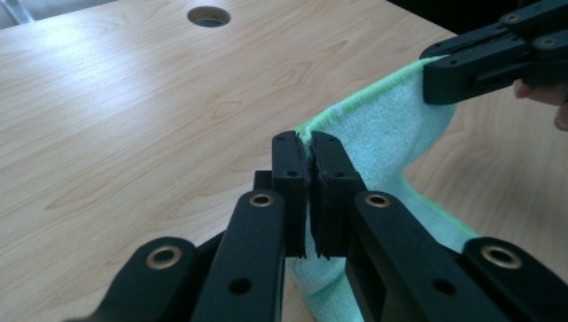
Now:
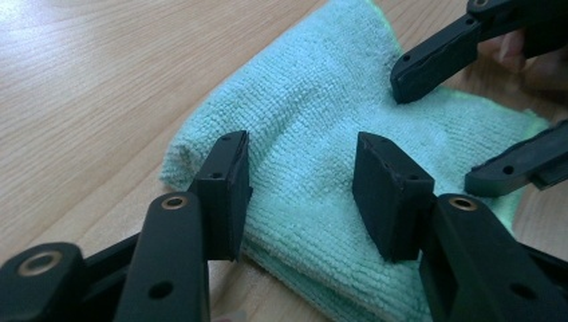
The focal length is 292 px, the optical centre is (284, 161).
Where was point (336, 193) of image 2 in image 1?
out of view
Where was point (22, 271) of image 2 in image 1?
on the gripper
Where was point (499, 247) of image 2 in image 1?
on the gripper
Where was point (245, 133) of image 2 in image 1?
on the gripper
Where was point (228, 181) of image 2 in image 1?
on the gripper
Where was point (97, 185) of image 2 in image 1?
out of view
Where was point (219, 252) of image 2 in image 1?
on the gripper
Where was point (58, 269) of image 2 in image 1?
on the gripper
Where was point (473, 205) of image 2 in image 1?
on the gripper
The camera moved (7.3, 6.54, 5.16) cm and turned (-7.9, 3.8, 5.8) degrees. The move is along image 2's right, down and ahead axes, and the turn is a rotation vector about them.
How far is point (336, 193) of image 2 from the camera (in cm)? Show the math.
Match in image 1: out of view, so can't triangulate
Estimated depth ≈ 10.0 cm
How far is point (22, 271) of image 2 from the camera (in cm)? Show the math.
Match in image 1: it moves with the camera, so can't triangulate
Estimated depth ≈ 5.3 cm
